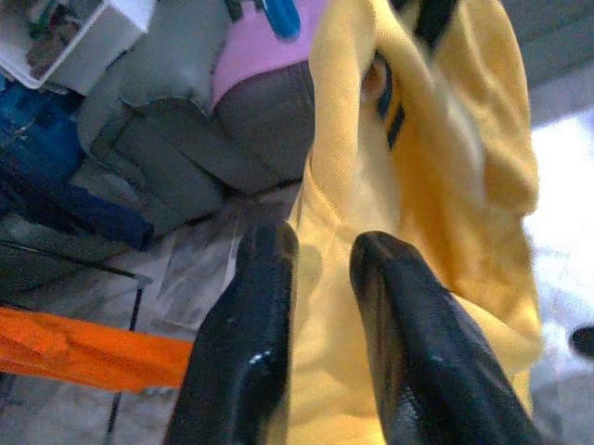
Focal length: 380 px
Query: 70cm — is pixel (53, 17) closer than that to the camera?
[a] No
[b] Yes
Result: [a]
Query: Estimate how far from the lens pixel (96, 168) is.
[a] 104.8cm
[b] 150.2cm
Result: [a]
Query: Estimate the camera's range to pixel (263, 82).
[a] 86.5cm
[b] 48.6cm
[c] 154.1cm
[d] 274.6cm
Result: [a]
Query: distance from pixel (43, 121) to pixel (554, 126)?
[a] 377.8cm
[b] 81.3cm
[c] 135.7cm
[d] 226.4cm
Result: [c]
